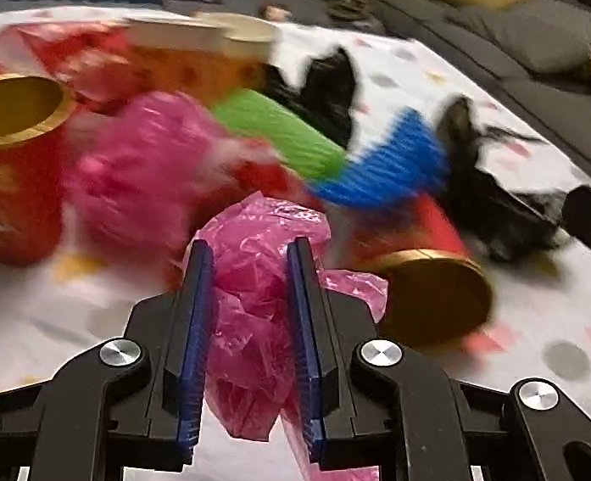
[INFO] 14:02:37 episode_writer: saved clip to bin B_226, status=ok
Query: Work out how far the surface at column 337, row 441 is from the pink plastic bag at column 258, row 320. (Unit: m)
Result: About 0.049 meters.
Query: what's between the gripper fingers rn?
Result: crumpled pink plastic, looks like a bag
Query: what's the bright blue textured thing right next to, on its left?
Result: a green object
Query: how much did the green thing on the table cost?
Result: can't tell from a photo
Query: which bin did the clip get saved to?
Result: B_226
